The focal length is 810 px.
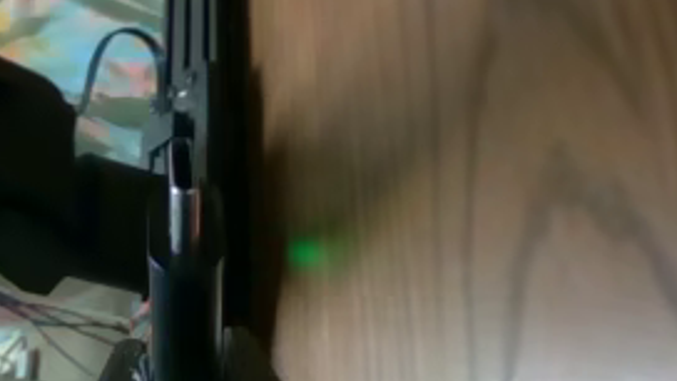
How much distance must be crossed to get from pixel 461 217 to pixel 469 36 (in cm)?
7.6

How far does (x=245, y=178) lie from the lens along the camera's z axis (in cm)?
43.9

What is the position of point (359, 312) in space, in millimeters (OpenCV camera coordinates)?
(7, 51, 358)

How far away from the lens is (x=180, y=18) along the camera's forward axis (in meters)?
0.51

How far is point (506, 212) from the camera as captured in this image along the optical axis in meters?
0.31

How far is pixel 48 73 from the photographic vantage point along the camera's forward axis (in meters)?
1.28

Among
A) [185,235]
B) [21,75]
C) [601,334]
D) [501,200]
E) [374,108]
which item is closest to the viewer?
[185,235]

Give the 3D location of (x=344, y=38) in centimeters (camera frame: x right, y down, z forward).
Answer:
(0.2, -7.6, 40.8)

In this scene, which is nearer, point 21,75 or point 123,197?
point 21,75

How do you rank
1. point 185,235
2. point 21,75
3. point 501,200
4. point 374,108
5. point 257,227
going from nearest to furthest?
point 185,235
point 501,200
point 21,75
point 374,108
point 257,227

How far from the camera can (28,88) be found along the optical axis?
1.122 feet

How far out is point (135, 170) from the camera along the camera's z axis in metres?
0.41

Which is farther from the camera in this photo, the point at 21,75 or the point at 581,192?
the point at 21,75

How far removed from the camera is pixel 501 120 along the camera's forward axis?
1.067 ft

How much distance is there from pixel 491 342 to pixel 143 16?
0.98 m

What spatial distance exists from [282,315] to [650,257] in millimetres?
176

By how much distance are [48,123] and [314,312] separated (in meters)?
0.15

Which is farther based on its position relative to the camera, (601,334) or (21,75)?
(21,75)

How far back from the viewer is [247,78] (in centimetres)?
46.7

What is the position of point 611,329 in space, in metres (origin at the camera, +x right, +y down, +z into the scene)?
(0.080, 0.041, 0.276)

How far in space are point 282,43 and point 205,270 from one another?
37.1 centimetres

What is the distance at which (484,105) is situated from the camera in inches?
13.12

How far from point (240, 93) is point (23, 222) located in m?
0.17
